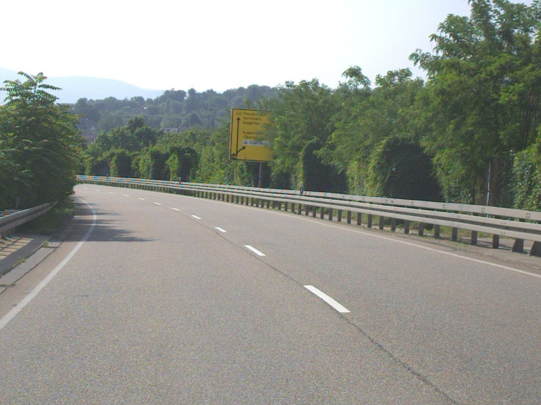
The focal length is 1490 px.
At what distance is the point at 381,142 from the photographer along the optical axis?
62266 mm

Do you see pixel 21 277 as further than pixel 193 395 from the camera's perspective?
Yes

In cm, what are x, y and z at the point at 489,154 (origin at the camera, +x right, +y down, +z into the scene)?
(645, -142, 4414)

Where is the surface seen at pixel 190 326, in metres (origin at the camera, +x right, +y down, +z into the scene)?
(-0.80, 1.23, 14.90)

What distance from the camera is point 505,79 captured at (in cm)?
4413

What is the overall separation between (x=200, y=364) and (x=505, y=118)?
1280 inches

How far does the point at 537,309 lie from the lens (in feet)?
55.7

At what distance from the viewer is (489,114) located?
4446 cm

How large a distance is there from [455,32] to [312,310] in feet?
104

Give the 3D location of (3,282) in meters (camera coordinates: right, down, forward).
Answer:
(-3.59, 1.07, 19.98)

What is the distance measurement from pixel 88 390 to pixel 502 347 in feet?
14.2

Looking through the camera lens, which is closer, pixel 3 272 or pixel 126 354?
pixel 126 354

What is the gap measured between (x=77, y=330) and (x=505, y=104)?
3053 cm

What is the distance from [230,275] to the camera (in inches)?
870

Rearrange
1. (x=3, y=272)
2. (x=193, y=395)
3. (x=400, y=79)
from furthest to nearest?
1. (x=400, y=79)
2. (x=3, y=272)
3. (x=193, y=395)

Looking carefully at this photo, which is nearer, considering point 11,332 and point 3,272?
point 11,332

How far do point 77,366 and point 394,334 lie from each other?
361cm

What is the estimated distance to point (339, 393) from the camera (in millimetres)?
10545

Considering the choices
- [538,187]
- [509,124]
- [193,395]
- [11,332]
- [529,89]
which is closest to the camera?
[193,395]

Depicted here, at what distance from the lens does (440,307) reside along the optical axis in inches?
680

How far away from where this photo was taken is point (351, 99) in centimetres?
7101

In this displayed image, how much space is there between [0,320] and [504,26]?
3296 cm

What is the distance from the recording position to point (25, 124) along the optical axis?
122 feet
